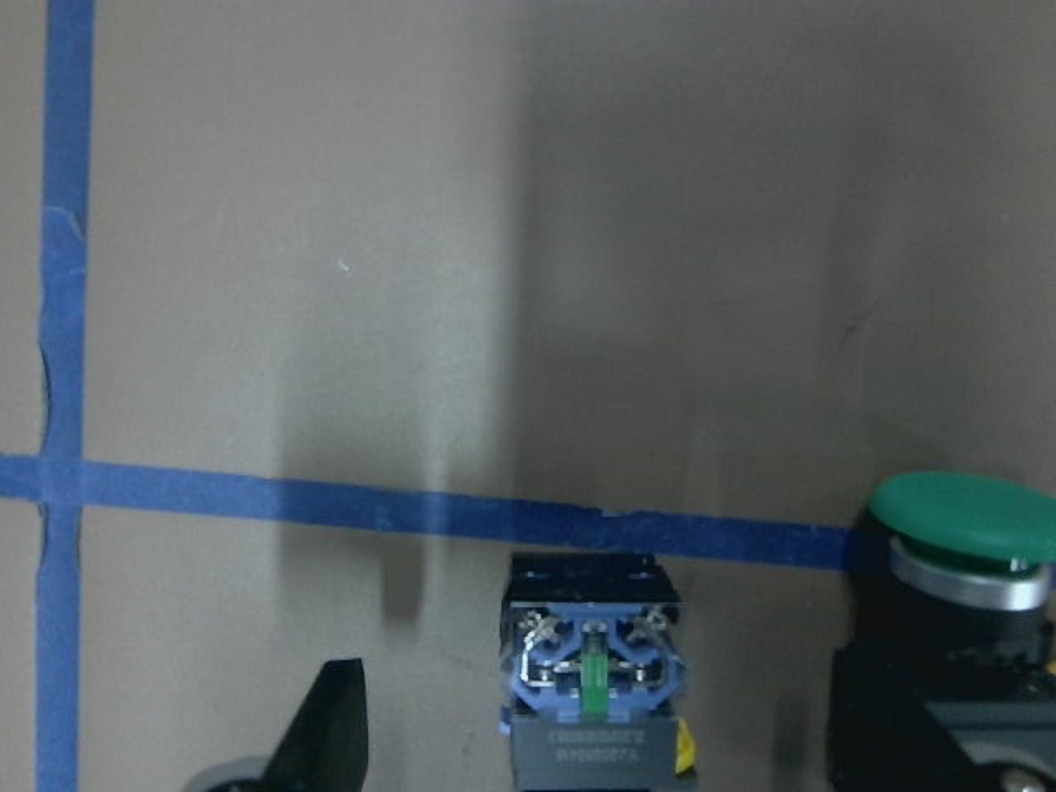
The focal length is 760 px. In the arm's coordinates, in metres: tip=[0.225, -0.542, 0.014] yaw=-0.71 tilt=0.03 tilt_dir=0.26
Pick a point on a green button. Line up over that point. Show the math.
Green button: at (959, 512)
Going straight down, the gripper lands at: (591, 673)
Gap right in the image: about 0.069 m
Gap up in the image: about 0.036 m
Image right, in the arm's axes = (cos(yaw), sin(yaw)) = (cos(-0.71), sin(-0.71)) = (0.758, -0.652)
Image up, in the arm's axes = (-sin(yaw), cos(yaw)) = (0.652, 0.758)
Move = gap right * image right + gap up * image up = 0.069 * (0.758, -0.652) + 0.036 * (0.652, 0.758) = (0.076, -0.018) m
Goal = tip + move = (0.225, -0.542) + (0.076, -0.018) = (0.301, -0.560) m
Length of the move = sqrt(0.076^2 + (-0.018)^2) = 0.078 m
Lined up before moving (within 0.02 m)? 0.078 >= 0.02, so no
